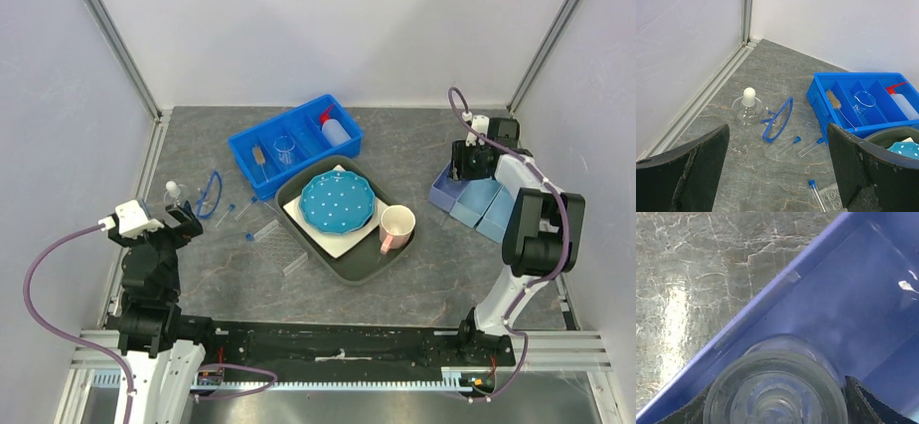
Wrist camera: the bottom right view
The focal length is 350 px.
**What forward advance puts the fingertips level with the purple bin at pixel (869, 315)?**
0.057 meters.

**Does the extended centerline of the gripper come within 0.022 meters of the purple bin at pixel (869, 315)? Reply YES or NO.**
NO.

